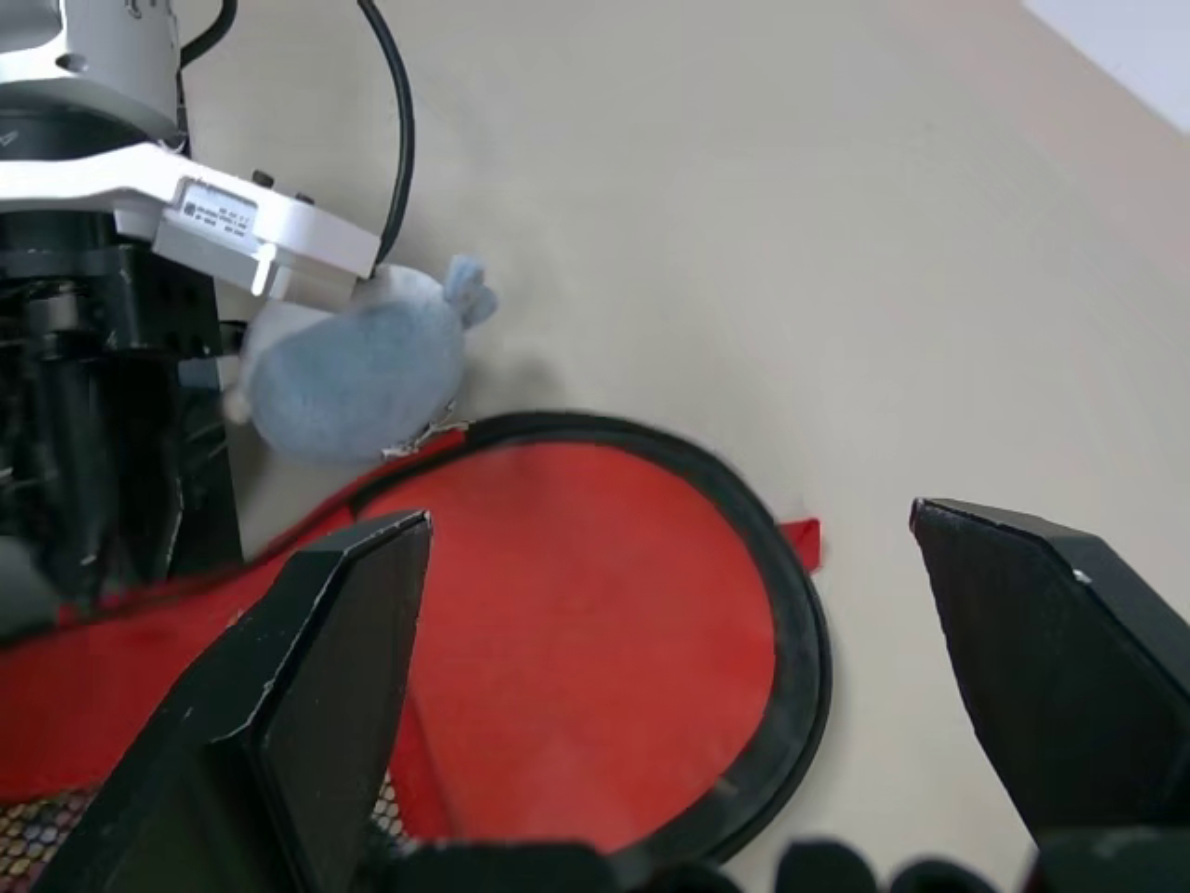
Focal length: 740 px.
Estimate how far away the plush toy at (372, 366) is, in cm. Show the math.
Actual size ≈ 8.7 cm
Edge pixels: (229, 414), (464, 336)
Size in the image = √((464 - 229)² + (414 - 336)²) = 248 px
Distance = focal length · actual size / size in the image = 740 · 8.7 / 248 = 26.0 cm
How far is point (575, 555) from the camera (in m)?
0.280
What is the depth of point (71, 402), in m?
0.194
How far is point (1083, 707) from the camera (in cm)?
6.8
